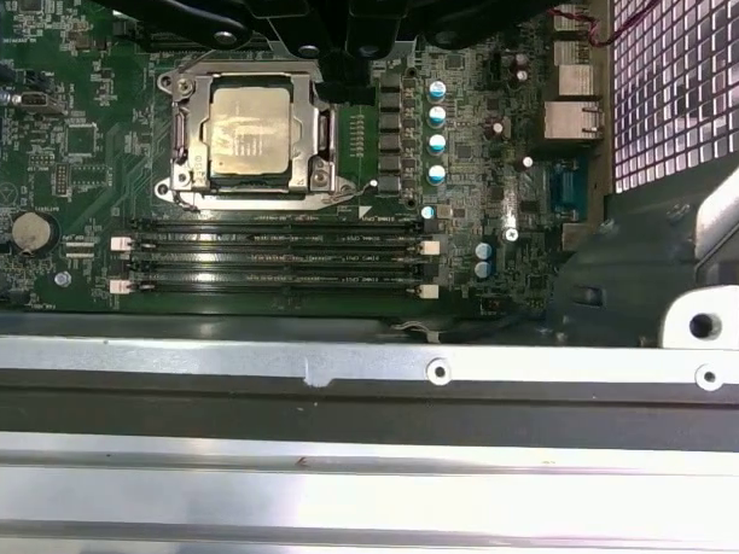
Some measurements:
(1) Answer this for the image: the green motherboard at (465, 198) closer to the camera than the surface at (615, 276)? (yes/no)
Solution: no
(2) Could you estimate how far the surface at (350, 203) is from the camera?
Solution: approximately 243 mm
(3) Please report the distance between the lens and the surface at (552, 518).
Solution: approximately 263 mm
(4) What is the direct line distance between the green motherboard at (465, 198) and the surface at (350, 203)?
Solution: approximately 58 mm
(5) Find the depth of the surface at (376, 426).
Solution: approximately 90 mm
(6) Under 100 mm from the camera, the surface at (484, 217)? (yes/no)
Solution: no
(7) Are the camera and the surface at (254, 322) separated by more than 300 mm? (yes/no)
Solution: no
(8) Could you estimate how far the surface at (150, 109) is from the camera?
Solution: approximately 248 mm
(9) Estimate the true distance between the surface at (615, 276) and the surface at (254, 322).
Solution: approximately 156 mm
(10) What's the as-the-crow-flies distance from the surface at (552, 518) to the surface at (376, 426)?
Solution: approximately 225 mm
